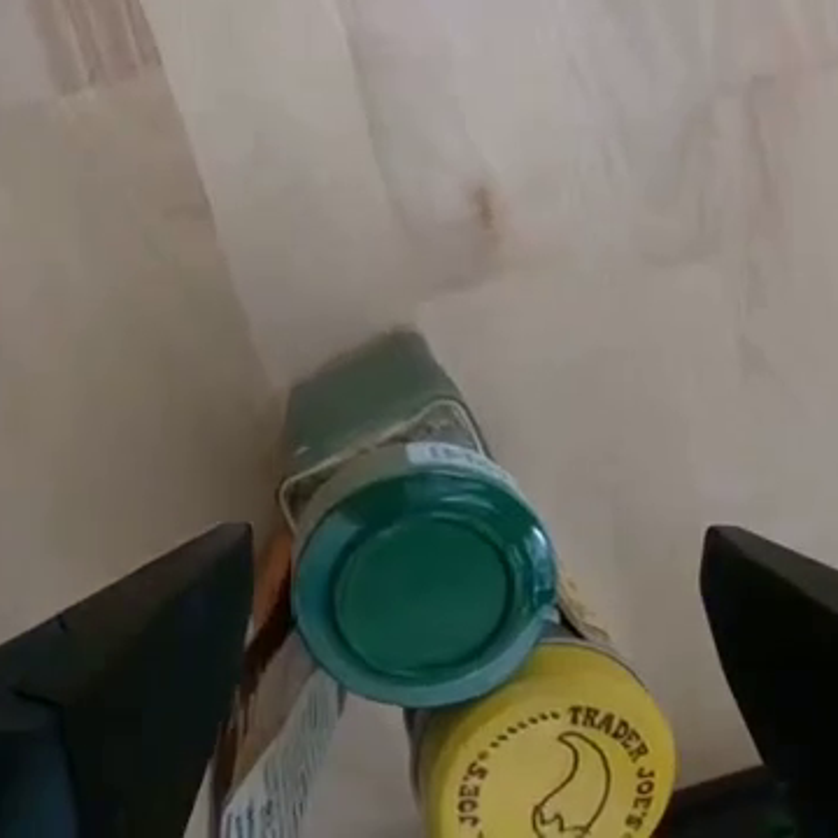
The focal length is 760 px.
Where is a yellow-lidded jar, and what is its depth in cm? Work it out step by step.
Location: (543, 746)
Endpoints: (420, 740), (671, 740)
Span in pixels = 671 - 420 = 251 px
Physical span: about 4.6 cm
Distance from the camera = focal length * physical span / span in pixels = 760 * 4.6 / 251 = 13.9 cm
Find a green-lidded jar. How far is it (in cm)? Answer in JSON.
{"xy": [422, 578], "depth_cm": 12.2}
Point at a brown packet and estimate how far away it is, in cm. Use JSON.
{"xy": [268, 697], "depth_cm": 14.7}
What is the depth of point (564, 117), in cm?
20.7
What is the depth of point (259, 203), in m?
0.20
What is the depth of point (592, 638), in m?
0.15
